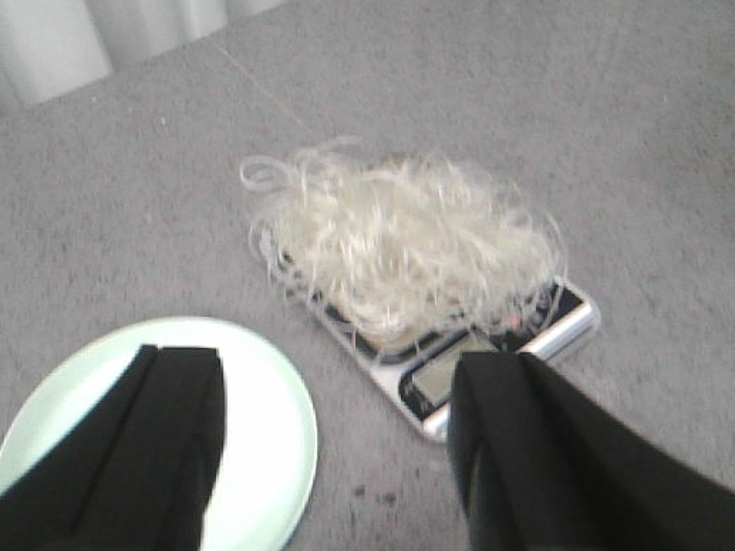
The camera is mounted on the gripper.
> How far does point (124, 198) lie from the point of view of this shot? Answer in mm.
557
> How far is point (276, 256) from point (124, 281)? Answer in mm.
116
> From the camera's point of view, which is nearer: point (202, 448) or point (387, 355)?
point (202, 448)
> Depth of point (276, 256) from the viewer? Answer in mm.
484
